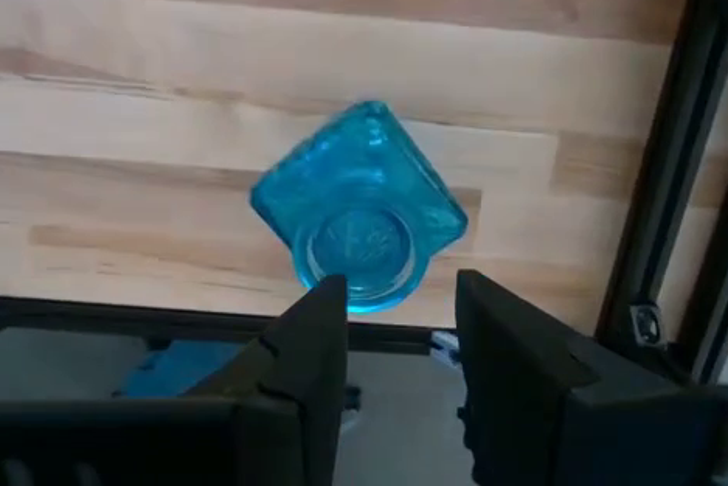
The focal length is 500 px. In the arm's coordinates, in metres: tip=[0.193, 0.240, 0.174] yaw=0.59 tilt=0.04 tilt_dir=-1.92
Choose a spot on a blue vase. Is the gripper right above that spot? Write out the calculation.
Blue vase: at (353, 199)
Going straight down, the gripper lands at: (390, 168)
Offset right in the picture: about -0.013 m
Offset up in the picture: about -0.007 m
Picture right, in the arm's axes = (cos(yaw), sin(yaw)) = (cos(0.59), sin(0.59)) = (0.831, 0.556)
Picture up, in the arm's axes = (-sin(yaw), cos(yaw)) = (-0.556, 0.831)
Move = offset right * picture right + offset up * picture up = -0.013 * (0.831, 0.556) + (-0.007) * (-0.556, 0.831) = (-0.007, -0.013) m
New position = tip + move = (0.193, 0.240) + (-0.007, -0.013) = (0.186, 0.227) m
Distance to move = sqrt((-0.007)^2 + (-0.013)^2) = 0.015 m
Lined up (within 0.02 m)? 0.015 < 0.02, so yes
